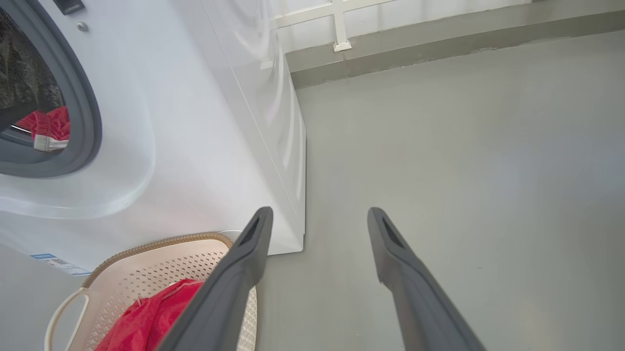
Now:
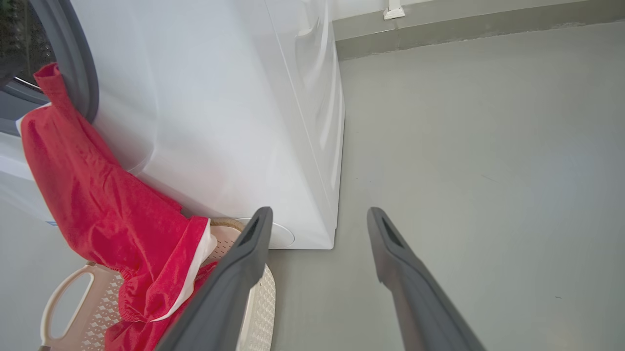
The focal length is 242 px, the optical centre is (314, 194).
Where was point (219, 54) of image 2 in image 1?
[203, 111]
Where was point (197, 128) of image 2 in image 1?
[185, 161]
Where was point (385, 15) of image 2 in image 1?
[335, 48]
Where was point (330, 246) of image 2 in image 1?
[300, 250]
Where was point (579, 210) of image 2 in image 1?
[490, 199]
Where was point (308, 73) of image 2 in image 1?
[268, 111]
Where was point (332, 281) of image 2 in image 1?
[304, 278]
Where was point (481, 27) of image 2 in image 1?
[414, 56]
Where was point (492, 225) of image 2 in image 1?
[427, 217]
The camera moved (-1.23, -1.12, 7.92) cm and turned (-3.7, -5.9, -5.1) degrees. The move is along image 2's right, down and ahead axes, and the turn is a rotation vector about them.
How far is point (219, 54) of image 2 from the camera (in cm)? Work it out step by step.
Match in image 1: (203, 111)
Lens distortion: small
With the camera's turn undone = (203, 111) rotated by (3.7, 5.9, 5.1) degrees = (238, 88)
Disparity in y = 88 − 54 = 34 px
Pixels from centre = 88 − 194 = -106 px
Depth = (focal length × move down − pixels from centre × move ahead) ÷ disparity = (242 × (-1.12) − (-106) × 7.92) ÷ 34 = (-271.04 − (-839.52)) ÷ 34 = 568.48 ÷ 34 = 16.7 cm
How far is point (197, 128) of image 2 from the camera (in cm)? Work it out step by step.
Match in image 1: (185, 161)
Lens distortion: small
With the camera's turn undone = (185, 161) rotated by (3.7, 5.9, 5.1) degrees = (218, 137)
Disparity in x = 218 − 197 = 21 px
Pixels from centre = 218 − 314 = -96 px
Depth = (focal length × move right − pixels from centre × move ahead) ÷ disparity = (242 × (-1.23) − (-96) × 7.92) ÷ 21 = (-297.66 − (-760.32)) ÷ 21 = 462.66 ÷ 21 = 22.0 cm
